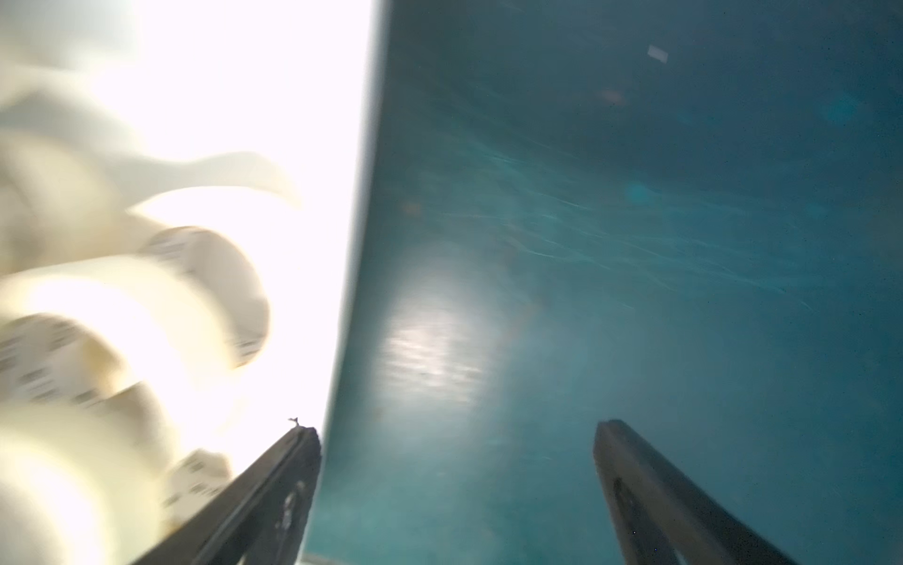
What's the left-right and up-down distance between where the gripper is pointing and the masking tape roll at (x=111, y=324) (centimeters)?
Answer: left by 14.9, up by 0.8
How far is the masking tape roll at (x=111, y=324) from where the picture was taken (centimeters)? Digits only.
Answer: 13.8
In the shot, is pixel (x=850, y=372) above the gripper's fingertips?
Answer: yes
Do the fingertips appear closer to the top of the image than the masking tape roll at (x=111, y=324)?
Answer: no
